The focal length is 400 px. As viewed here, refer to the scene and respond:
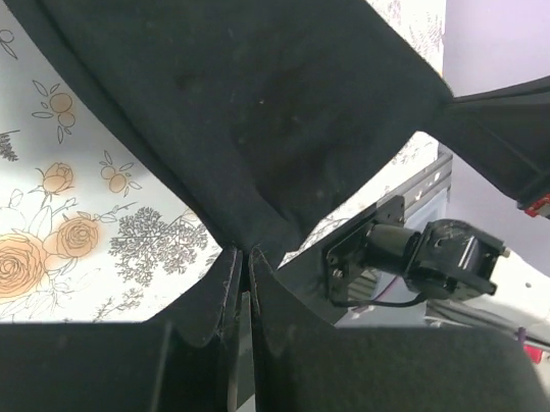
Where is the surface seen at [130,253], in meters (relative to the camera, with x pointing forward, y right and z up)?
(0.275, -0.102, -0.034)

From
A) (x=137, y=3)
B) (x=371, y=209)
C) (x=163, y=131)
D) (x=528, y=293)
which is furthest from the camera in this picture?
(x=371, y=209)

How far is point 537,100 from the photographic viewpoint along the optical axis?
0.233m

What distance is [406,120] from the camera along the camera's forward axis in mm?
260

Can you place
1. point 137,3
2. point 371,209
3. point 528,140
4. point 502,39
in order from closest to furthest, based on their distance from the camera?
point 137,3
point 528,140
point 371,209
point 502,39

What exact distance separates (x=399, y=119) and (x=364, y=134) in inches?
1.07

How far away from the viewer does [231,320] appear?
8.1 cm

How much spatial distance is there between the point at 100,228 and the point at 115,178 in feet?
0.113

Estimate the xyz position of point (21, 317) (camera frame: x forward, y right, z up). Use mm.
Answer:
(226, -150, -67)

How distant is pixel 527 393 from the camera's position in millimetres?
31

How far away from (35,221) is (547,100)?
297 millimetres

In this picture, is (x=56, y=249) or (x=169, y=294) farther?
(x=169, y=294)

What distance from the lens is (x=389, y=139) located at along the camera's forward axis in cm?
25.2

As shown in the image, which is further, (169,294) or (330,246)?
(330,246)

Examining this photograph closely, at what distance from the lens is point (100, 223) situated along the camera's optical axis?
9.99 inches

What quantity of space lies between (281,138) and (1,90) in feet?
0.496

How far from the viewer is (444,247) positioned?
44.6 cm

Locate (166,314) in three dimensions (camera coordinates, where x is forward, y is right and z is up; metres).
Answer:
(0.081, -0.022, -0.022)

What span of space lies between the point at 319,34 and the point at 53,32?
0.163m

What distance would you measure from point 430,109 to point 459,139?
0.027 metres

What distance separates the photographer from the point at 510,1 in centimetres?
57.7

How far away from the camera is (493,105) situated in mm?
245

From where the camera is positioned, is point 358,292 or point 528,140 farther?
point 358,292
